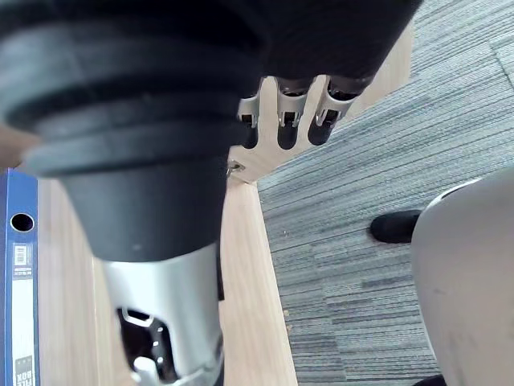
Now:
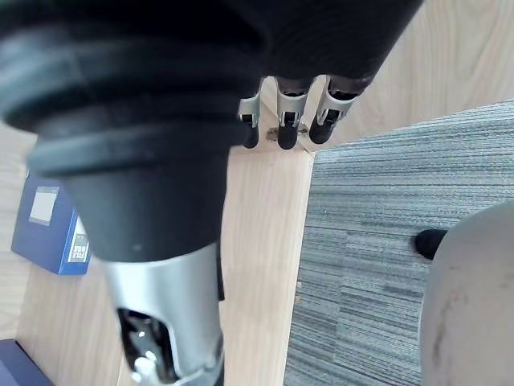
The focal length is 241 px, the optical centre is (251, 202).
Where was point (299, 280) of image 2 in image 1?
[284, 308]
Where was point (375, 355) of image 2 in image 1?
[380, 354]
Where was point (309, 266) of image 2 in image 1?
[289, 290]
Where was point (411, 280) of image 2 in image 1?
[382, 268]
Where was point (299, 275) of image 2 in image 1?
[283, 303]
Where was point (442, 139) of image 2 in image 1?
[357, 137]
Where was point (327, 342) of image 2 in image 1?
[333, 362]
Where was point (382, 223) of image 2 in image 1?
[337, 225]
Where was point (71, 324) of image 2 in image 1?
out of view
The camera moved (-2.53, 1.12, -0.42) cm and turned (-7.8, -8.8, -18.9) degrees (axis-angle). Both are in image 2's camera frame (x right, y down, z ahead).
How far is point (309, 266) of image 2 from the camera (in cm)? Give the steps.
In image 1: (289, 290)
Lens distortion: small
With the camera's turn undone = (289, 290) rotated by (7.8, 8.8, 18.9) degrees = (300, 270)
Shift in x = 300 - 309 = -9 px, too small to triangulate
Depth by eye ≈ 63.9 cm
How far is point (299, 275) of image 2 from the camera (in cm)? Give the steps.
In image 1: (283, 303)
Lens distortion: small
With the camera's turn undone = (283, 303) rotated by (7.8, 8.8, 18.9) degrees = (290, 279)
Shift in x = 290 - 299 = -9 px, too small to triangulate
Depth by eye ≈ 64.8 cm
